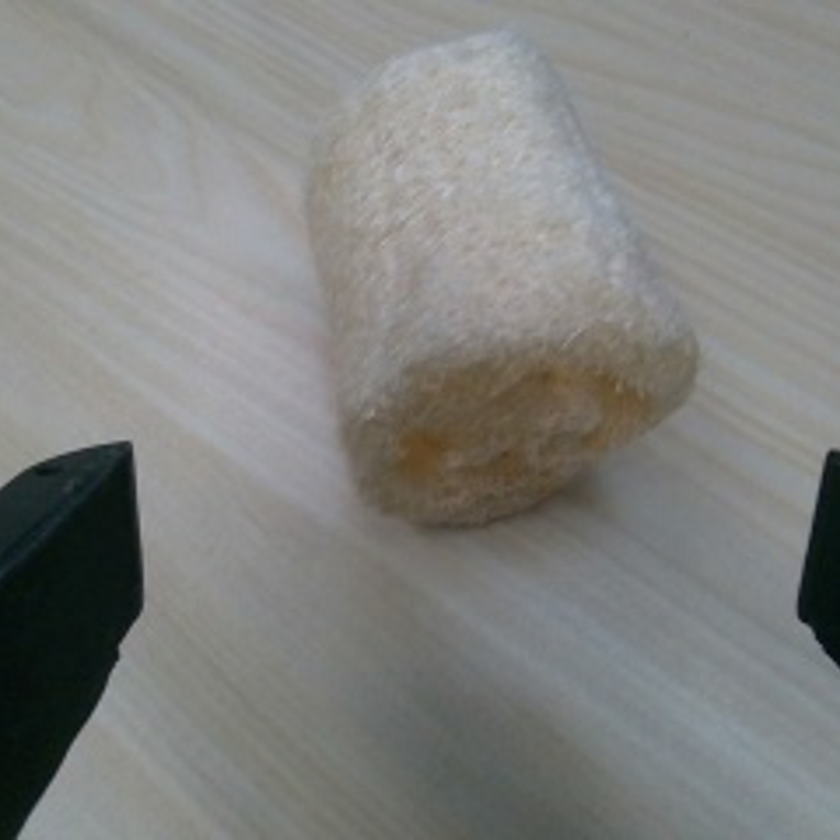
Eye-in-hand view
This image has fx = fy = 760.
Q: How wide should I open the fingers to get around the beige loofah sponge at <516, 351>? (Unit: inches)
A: around 2 in
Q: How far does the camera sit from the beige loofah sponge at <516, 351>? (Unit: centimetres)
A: around 11 cm
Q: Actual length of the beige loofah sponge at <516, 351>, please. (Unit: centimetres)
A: around 8 cm
